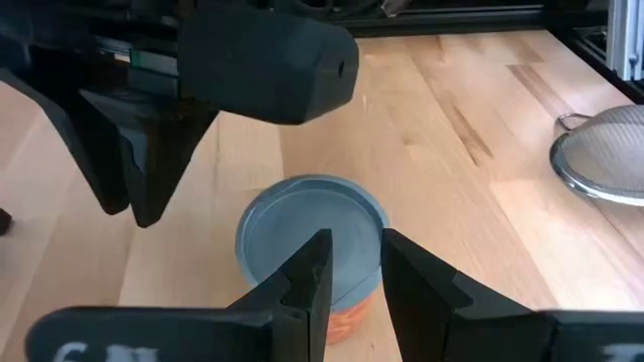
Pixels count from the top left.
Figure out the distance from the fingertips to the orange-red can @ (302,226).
It's 28mm.
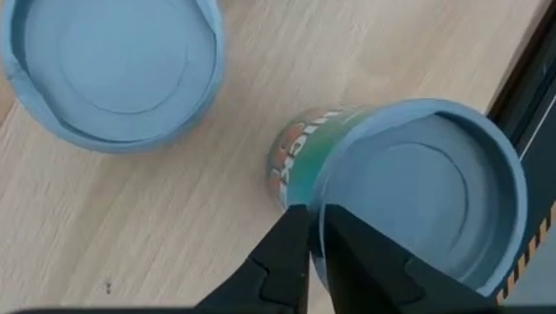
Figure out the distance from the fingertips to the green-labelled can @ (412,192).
It's 34mm.
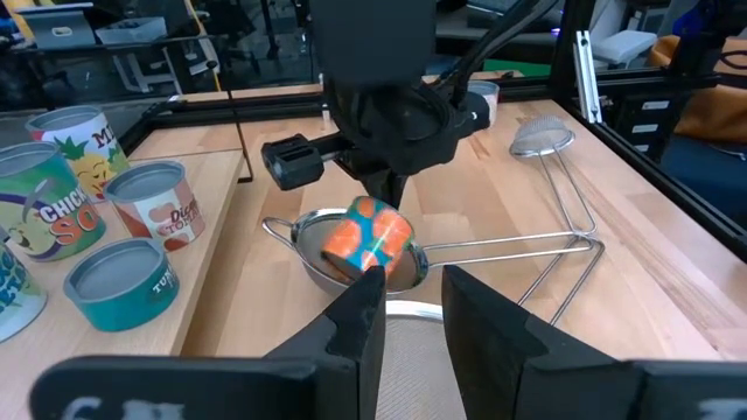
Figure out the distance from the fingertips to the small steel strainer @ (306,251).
It's 201mm.
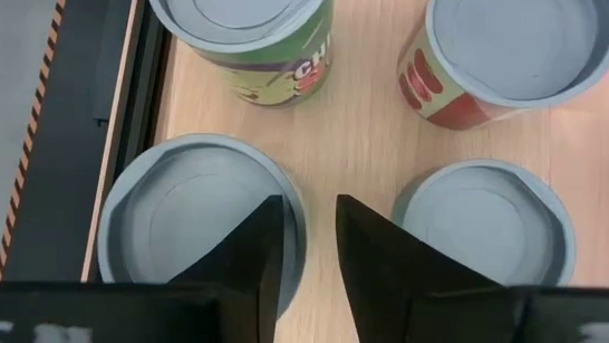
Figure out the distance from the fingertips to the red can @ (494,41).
It's 93mm.
